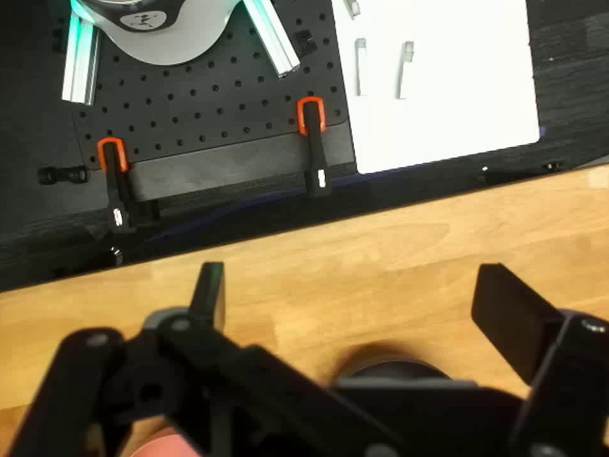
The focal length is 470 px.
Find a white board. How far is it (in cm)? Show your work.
Location: (445, 82)
Edge pixels: (345, 87), (532, 63)
Size in pixels = √((532 − 345)² + (87 − 63)²) = 189 px
Actual size ≈ 20.5 cm
Distance from the camera = focal length × actual size ÷ size in pixels = 470 × 20.5 ÷ 189 = 51.0 cm
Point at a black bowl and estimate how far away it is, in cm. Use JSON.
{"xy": [394, 369], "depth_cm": 54.4}
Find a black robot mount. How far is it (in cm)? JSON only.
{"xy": [210, 107], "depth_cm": 53.6}
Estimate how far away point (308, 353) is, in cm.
57.9
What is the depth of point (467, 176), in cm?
129.8
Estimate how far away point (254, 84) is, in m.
0.53
